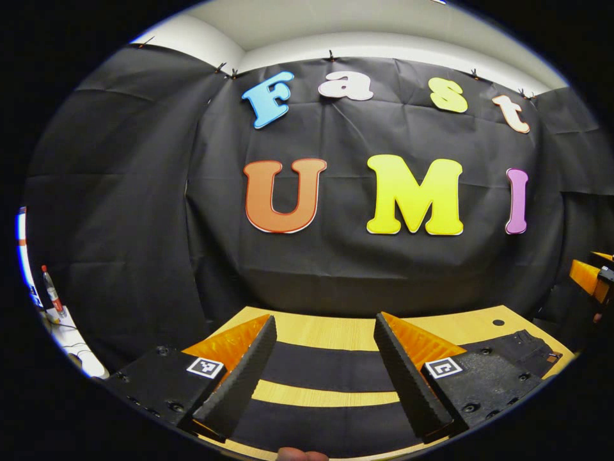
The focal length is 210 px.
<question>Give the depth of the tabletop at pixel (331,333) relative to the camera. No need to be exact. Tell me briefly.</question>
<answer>About 550 mm from the camera.</answer>
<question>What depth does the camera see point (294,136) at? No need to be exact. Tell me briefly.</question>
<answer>Roughly 717 mm from the viewpoint.</answer>
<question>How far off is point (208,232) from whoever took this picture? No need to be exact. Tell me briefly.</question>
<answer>I'd estimate 767 mm.</answer>
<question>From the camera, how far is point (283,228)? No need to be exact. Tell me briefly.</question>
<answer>Somewhere near 722 mm.</answer>
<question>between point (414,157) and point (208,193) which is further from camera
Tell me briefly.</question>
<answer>Farther: point (208,193)</answer>
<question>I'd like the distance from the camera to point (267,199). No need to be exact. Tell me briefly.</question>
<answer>Roughly 736 mm.</answer>
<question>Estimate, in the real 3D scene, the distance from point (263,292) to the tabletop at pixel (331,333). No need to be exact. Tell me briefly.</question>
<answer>Straight line: 319 mm.</answer>
